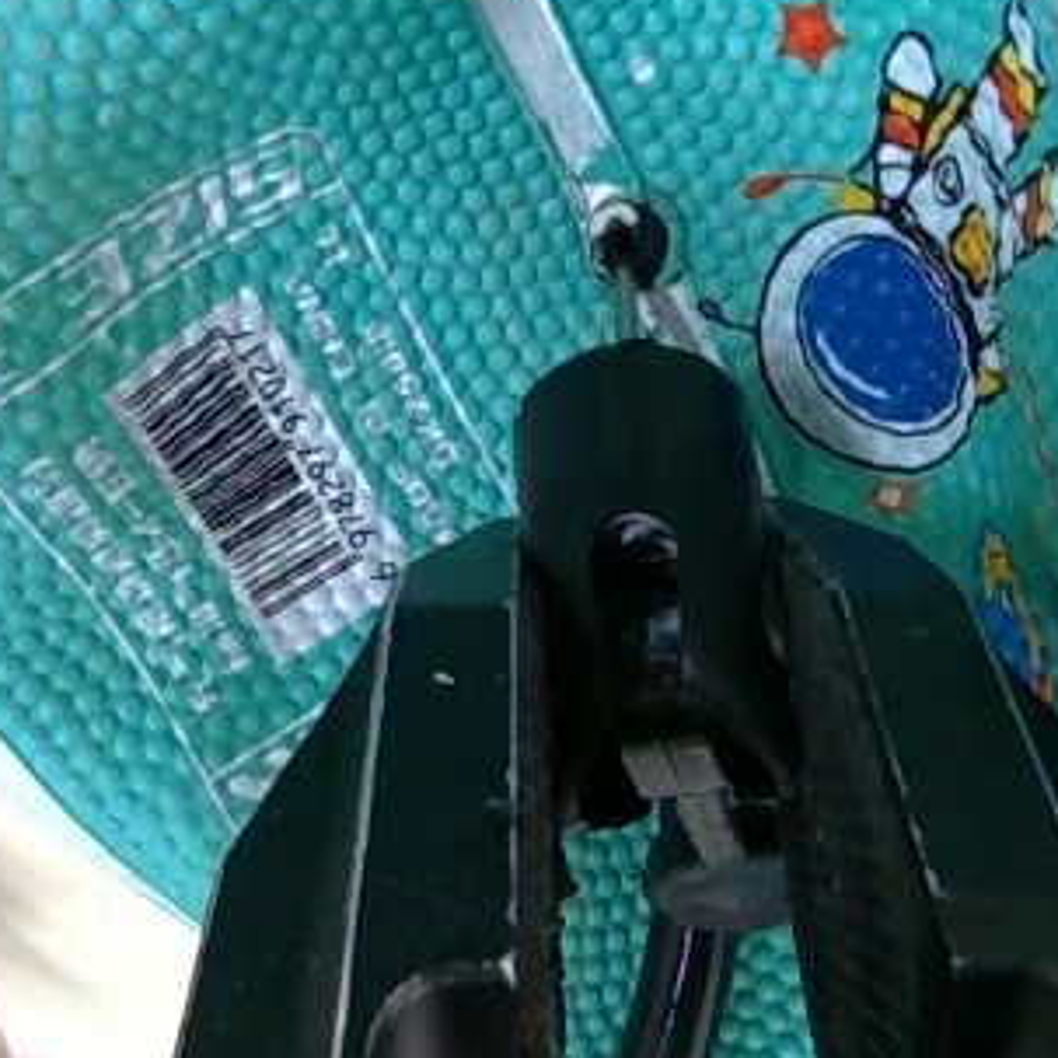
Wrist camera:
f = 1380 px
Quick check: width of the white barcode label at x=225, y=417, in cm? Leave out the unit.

1.4

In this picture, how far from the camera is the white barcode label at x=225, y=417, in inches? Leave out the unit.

4.3

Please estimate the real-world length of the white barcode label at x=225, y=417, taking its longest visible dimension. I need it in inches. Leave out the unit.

1.1

